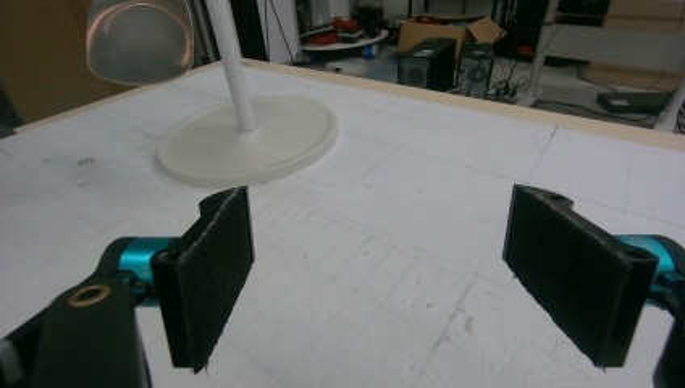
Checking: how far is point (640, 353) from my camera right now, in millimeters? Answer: 184 millimeters.
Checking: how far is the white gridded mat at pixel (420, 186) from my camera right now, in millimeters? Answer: 318 millimeters.
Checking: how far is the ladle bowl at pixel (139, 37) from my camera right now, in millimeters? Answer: 251 millimeters.
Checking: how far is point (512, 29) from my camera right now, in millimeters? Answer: 2622 millimeters.
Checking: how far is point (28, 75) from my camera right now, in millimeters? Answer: 1407 millimeters.
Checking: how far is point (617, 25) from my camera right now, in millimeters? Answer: 1986 millimeters.
